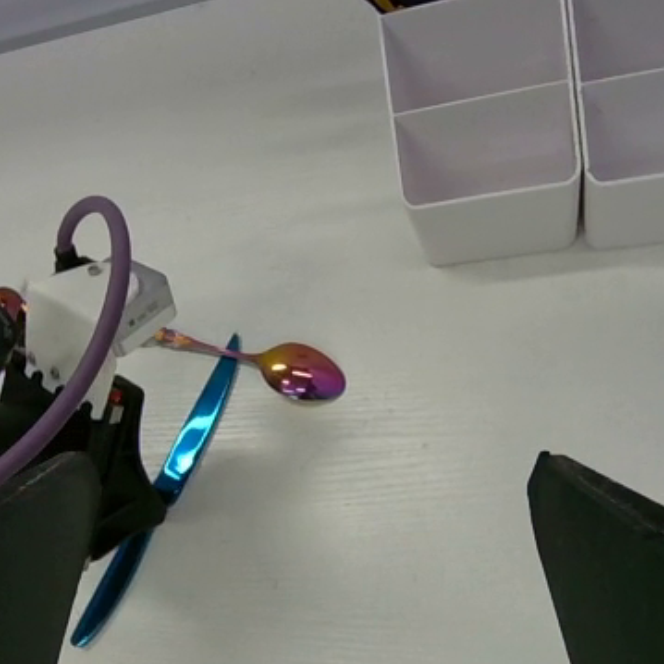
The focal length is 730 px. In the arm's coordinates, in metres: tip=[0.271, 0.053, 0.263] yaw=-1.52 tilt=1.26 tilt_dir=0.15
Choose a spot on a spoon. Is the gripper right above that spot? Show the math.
Spoon: pixel (300, 370)
Going straight down, the gripper lands at: (466, 589)
Offset right in the image ≈ -0.089 m
Offset up in the image ≈ 0.130 m
Image right, in the arm's axes = (cos(yaw), sin(yaw)) = (cos(-1.52), sin(-1.52)) = (0.051, -0.999)
Image up, in the arm's axes = (-sin(yaw), cos(yaw)) = (0.999, 0.051)
Move = offset right × image right + offset up × image up = -0.089 × (0.051, -0.999) + 0.130 × (0.999, 0.051) = (0.125, 0.096) m
Target = tip + move = (0.271, 0.053) + (0.125, 0.096) = (0.396, 0.149) m
Length of the move = √(0.125² + 0.096²) = 0.158 m
Lined up (within 0.02 m)? 0.158 ≥ 0.02, so no
